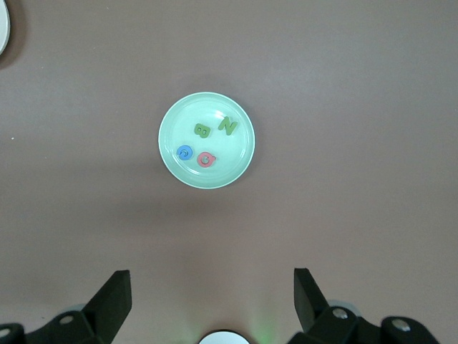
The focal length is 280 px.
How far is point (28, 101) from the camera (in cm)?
58.5
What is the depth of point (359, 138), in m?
0.579
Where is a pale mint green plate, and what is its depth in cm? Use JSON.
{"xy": [172, 166], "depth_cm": 58.6}
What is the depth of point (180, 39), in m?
0.550
